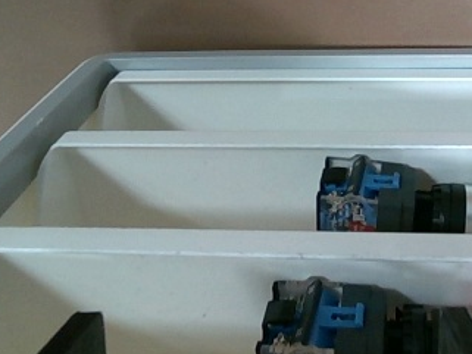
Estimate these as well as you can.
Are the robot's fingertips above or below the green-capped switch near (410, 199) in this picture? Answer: The robot's fingertips appear below the green-capped switch near (410, 199) in the picture.
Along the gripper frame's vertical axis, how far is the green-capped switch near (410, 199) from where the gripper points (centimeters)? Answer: It's 2.1 cm up.
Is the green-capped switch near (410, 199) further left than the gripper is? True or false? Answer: false
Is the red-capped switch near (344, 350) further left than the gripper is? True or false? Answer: false
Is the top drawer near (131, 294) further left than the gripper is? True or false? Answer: true
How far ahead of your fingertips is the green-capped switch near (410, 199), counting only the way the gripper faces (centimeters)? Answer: Still 6.6 cm.
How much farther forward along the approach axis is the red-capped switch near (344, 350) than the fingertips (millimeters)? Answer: The red-capped switch near (344, 350): 9 mm.
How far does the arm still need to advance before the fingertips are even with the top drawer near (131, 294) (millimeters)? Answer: Approximately 36 mm.
